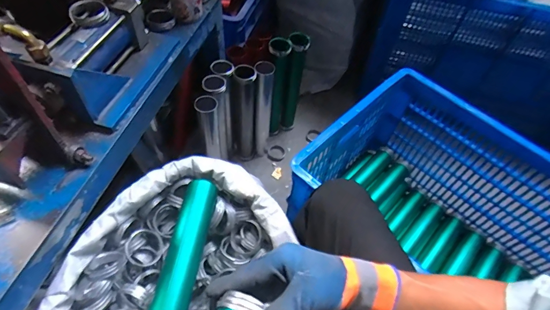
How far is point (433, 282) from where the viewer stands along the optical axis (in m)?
0.37

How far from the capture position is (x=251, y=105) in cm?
97.4

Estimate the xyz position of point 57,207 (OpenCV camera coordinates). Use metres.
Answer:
(-0.298, 0.071, 0.466)

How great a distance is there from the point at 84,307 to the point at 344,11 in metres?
1.04

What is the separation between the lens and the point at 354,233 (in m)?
0.49

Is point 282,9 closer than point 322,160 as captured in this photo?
No

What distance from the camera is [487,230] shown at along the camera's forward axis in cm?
94.3

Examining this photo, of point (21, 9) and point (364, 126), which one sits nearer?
point (21, 9)

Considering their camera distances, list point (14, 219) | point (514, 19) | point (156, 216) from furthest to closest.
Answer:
point (514, 19), point (156, 216), point (14, 219)

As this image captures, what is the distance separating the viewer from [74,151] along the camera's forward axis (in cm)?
49.1

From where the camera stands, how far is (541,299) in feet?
1.08

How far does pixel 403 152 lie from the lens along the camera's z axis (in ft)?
3.33

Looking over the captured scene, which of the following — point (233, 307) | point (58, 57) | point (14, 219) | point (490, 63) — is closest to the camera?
point (233, 307)

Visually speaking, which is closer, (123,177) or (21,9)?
(21,9)

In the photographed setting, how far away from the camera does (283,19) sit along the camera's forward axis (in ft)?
3.86

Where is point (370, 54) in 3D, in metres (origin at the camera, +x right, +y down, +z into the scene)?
(0.329, -0.345, 1.179)

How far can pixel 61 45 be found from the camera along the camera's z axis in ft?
1.70

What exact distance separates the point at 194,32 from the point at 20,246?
19.84 inches

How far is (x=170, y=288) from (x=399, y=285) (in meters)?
0.32

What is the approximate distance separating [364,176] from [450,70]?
1.533ft

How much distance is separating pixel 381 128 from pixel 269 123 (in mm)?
346

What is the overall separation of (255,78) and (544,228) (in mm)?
795

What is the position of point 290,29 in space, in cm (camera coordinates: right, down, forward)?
(5.5, -43.5, 118.7)
